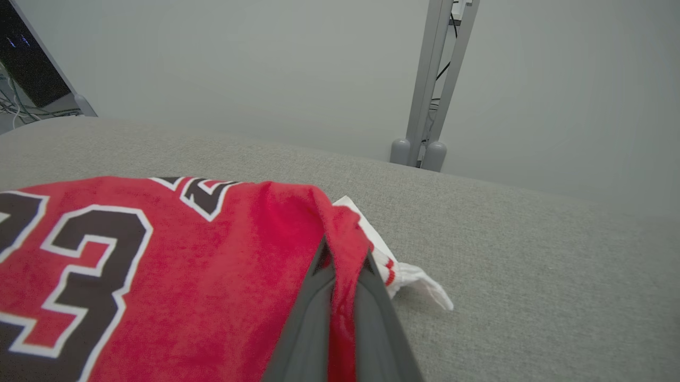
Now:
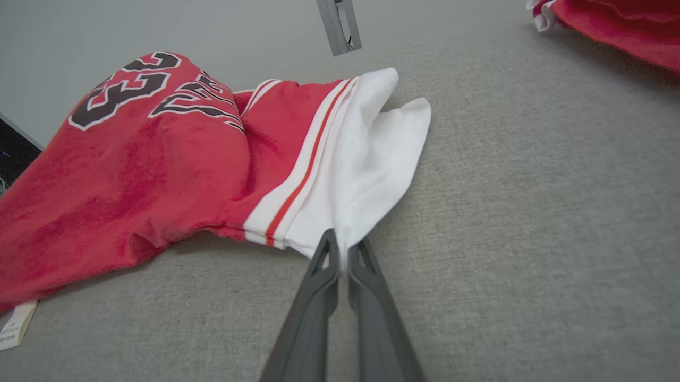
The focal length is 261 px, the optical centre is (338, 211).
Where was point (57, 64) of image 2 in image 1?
out of view
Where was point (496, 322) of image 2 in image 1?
out of view
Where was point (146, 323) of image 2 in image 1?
out of view
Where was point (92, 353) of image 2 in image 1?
out of view
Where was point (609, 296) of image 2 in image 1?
out of view
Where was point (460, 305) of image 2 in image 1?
out of view
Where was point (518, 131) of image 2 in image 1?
out of view
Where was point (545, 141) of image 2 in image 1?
out of view
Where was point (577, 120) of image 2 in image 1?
out of view
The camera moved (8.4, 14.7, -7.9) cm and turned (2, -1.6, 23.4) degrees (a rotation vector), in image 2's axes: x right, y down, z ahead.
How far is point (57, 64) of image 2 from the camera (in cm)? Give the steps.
Same point in image 1: out of view, so can't triangulate
Estimated depth ≈ 60.4 cm
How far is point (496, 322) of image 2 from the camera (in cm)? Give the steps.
Same point in image 1: out of view, so can't triangulate
Estimated depth ≈ 9.2 cm
